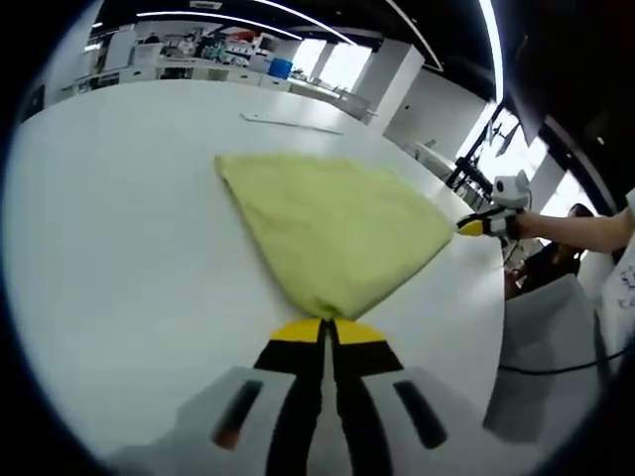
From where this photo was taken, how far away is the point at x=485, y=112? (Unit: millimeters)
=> 3147 millimeters
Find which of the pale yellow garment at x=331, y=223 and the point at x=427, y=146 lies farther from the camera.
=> The point at x=427, y=146
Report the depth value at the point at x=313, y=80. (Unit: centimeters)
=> 445.7 centimeters
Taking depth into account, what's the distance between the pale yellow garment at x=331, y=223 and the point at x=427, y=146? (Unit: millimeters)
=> 3573 millimeters
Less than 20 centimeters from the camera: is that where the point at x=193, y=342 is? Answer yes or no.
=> Yes
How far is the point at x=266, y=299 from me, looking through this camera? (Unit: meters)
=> 0.128 meters
